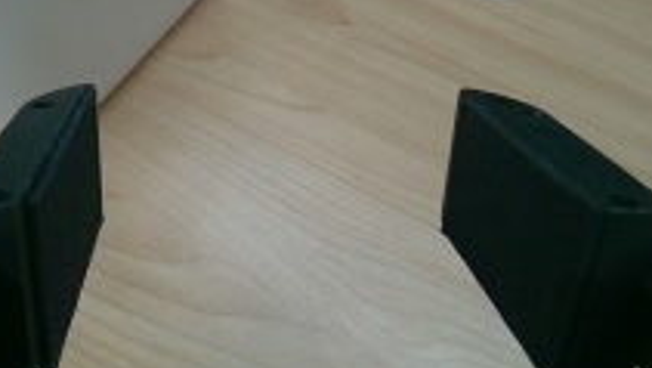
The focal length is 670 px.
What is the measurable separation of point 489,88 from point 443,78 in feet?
0.077

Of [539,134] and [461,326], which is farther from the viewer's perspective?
[461,326]

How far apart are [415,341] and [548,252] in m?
0.206

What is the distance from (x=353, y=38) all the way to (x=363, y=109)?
0.049 metres

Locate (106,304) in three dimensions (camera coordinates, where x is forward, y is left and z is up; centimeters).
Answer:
(27.5, 9.1, -5.0)

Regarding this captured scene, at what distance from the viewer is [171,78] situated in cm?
34.0

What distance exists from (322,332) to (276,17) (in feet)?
0.590

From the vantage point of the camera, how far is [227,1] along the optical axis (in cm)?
37.4

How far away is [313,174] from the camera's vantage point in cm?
32.0

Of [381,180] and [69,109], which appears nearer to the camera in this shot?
[69,109]

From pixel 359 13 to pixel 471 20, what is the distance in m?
0.061

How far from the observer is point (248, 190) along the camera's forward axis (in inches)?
12.25

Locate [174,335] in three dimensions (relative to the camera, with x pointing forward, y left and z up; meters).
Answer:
(0.273, 0.062, -0.061)

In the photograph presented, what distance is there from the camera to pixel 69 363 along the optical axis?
10.29 inches

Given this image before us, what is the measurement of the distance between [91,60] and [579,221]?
25.1 centimetres

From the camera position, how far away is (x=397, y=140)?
1.100 feet

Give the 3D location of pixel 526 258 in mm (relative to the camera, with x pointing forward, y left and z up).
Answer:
(90, -25, -9)

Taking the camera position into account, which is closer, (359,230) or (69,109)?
(69,109)

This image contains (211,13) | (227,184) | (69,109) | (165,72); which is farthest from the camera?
(211,13)

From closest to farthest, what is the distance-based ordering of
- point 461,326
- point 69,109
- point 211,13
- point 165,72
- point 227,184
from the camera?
point 69,109 → point 461,326 → point 227,184 → point 165,72 → point 211,13

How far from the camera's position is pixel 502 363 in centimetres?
28.4

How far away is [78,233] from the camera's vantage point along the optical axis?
8.8 centimetres

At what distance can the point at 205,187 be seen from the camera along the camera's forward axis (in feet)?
1.014
